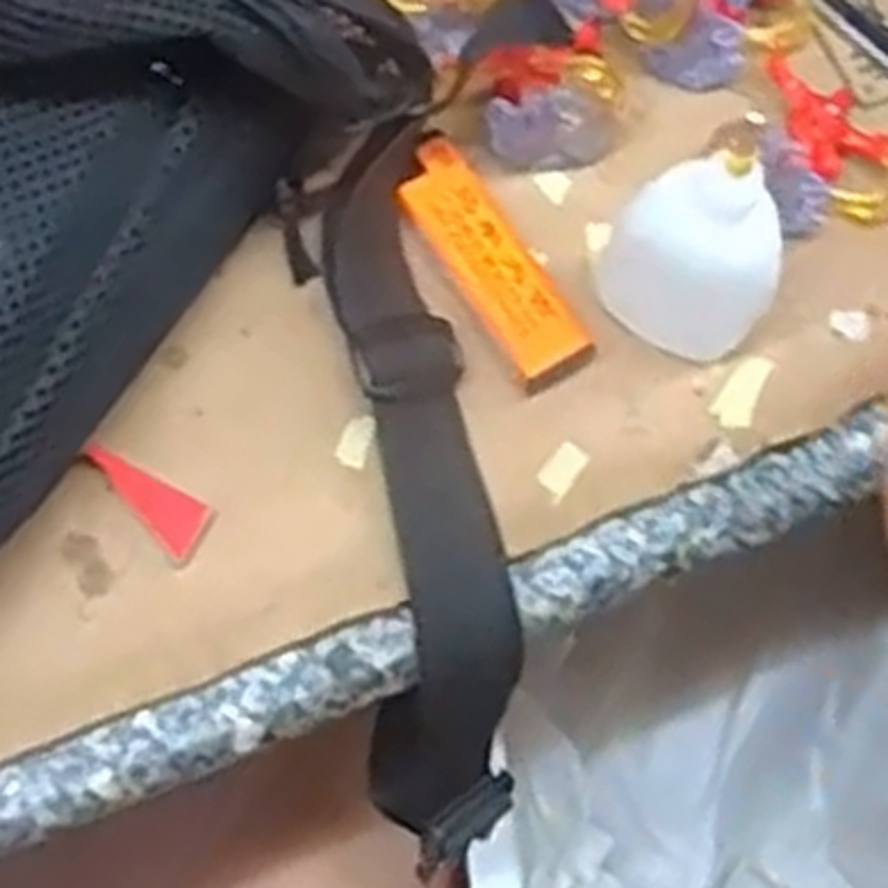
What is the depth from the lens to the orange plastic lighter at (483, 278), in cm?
44.7
